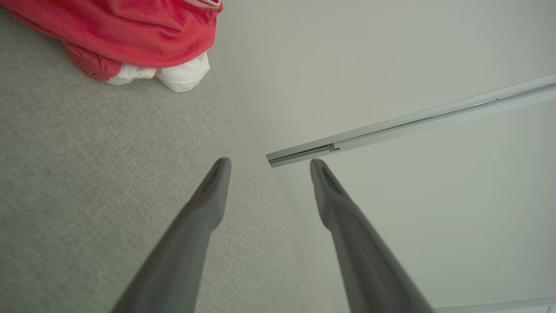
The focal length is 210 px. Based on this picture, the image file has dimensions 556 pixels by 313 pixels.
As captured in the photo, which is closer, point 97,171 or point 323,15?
point 97,171

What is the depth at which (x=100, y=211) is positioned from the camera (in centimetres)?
13.5

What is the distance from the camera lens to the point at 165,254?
0.198ft

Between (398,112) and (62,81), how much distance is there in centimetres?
75.6

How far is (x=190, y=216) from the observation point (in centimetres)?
7.2

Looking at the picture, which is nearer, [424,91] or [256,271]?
[256,271]

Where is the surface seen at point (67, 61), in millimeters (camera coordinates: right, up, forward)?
(-142, 60, 138)

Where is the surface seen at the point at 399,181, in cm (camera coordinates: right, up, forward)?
(45.5, -11.8, 78.6)

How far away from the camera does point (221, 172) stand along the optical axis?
0.305 feet

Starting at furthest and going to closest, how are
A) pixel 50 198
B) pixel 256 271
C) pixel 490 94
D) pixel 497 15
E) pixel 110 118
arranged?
pixel 490 94 > pixel 497 15 > pixel 256 271 > pixel 110 118 > pixel 50 198

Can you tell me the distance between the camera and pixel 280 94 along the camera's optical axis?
699 mm

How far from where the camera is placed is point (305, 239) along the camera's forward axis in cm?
54.2

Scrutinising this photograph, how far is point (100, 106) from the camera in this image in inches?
6.02

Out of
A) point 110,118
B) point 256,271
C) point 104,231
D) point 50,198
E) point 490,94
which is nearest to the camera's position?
point 50,198

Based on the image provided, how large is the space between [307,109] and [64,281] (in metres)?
0.672

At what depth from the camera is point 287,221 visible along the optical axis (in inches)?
17.81

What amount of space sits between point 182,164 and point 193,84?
97 millimetres

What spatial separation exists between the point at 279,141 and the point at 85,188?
0.668 metres

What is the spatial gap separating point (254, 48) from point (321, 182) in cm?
64.7

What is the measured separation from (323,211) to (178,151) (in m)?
0.173

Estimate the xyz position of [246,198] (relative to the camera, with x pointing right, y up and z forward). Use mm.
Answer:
(-44, -69, 309)

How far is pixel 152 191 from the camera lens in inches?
6.81
